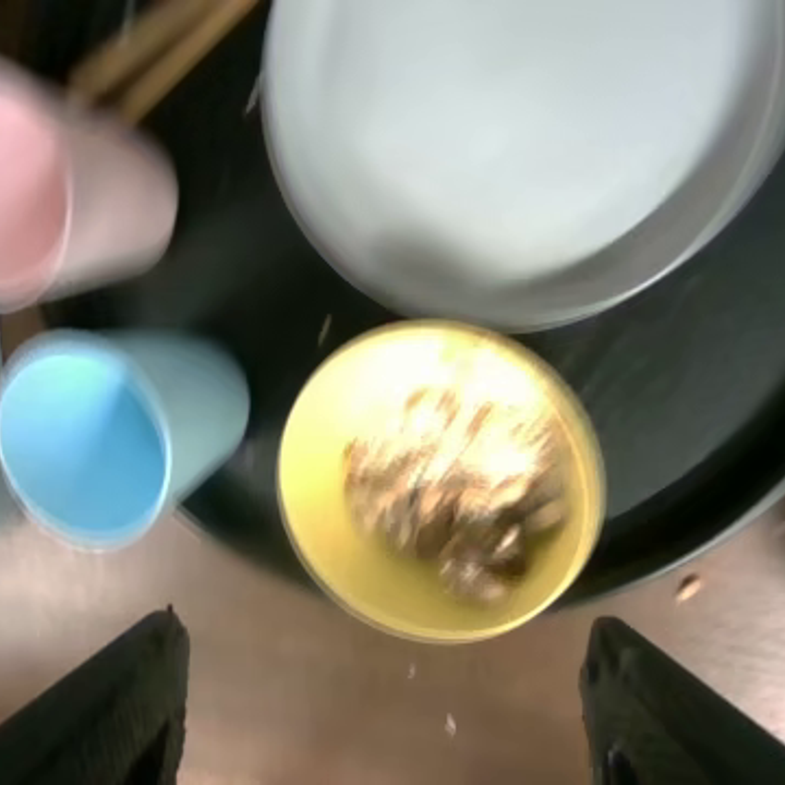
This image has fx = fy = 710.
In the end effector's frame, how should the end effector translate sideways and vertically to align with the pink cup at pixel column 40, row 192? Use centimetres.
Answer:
Left by 14.2cm; up by 2.5cm.
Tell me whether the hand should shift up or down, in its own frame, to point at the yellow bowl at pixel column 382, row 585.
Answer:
Down.
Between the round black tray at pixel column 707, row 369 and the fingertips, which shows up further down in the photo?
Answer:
The fingertips.
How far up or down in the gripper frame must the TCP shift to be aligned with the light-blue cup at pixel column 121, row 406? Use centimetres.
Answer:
Down by 6.1cm.
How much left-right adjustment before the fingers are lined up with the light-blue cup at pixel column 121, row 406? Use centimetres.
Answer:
Left by 11.2cm.
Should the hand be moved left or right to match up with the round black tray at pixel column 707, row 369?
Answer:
Right.
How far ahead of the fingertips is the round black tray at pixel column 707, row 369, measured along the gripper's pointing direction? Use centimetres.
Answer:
17.9cm.
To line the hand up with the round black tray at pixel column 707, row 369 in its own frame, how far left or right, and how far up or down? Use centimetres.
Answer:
Right by 12.5cm; down by 3.4cm.
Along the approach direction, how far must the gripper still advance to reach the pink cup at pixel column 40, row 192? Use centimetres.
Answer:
22.6cm.
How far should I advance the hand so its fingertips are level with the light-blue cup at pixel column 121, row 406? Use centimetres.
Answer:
20.0cm.
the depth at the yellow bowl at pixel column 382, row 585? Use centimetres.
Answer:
28.9cm.
